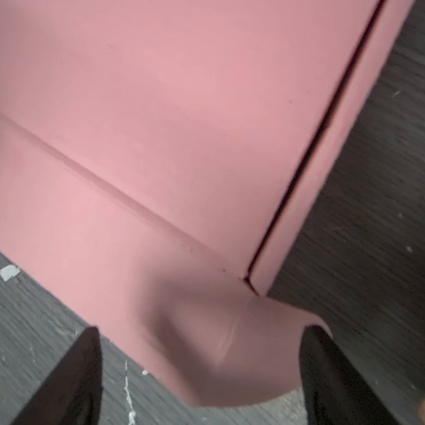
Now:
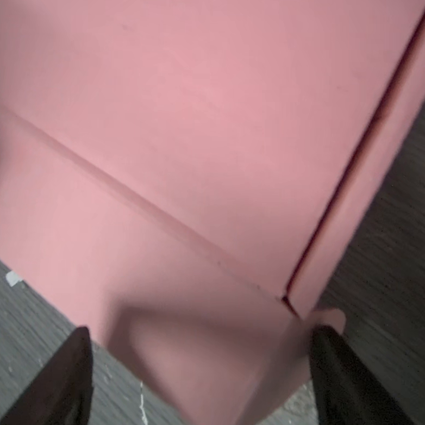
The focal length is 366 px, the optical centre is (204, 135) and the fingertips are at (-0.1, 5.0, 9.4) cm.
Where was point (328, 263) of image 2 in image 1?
[283, 248]
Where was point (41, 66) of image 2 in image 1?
[36, 79]
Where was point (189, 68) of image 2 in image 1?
[166, 83]
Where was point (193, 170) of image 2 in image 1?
[170, 172]
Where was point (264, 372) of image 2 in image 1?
[230, 343]
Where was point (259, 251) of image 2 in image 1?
[226, 240]
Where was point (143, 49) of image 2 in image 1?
[127, 66]
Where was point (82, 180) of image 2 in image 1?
[72, 180]
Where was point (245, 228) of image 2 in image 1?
[214, 220]
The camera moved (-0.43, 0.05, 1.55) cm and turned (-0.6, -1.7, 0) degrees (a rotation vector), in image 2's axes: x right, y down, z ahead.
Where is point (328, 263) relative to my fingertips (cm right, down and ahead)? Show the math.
Same point in image 1: (283, 248)
Lens distortion: small
Without the rotation = (283, 248) rotated by (0.6, 1.7, 0) degrees = (294, 245)
Parallax in x = 294 - 328 = -34 px
Pixels from centre = 294 - 204 = 90 px
Depth = (focal length * move right - pixels from centre * move ahead) / parallax = (366 * (-0.43) - 90 * 1.55) / (-34) = (-157.38 - 139.5) / (-34) = -296.88 / (-34) = 8.7 cm
Right of the camera ≈ 3.0 cm
Down from the camera ≈ 2.9 cm
Offset = (right, down, depth) - fingertips = (3.0, 2.9, 8.7) - (-0.1, 5.0, 9.4) = (3.1, -2.1, -0.7) cm
Between the fingers? no
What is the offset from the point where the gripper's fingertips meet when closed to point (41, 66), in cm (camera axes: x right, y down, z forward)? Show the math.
Same point in image 1: (36, 79)
Lens distortion: small
Without the rotation = (36, 79) rotated by (0.6, 1.7, 0) degrees = (49, 76)
Parallax in y = 76 - 66 = 10 px
Pixels from centre = 76 - 135 = -59 px
Depth = (focal length * move down - pixels from centre * move ahead) / parallax = (366 * 0.05 - (-59) * 1.55) / 10 = (18.3 - (-91.45)) / 10 = 109.75 / 10 = 11.0 cm
Right of the camera = (x - centre x) * depth / focal length = (41 - 204) * 11.0 / 366 = -4.9 cm
Down from the camera = (y - centre y) * depth / focal length = (66 - 135) * 11.0 / 366 = -2.1 cm
Offset = (right, down, depth) - fingertips = (-4.9, -2.1, 11.0) - (-0.1, 5.0, 9.4) = (-4.8, -7.1, 1.6) cm
Between the fingers? no
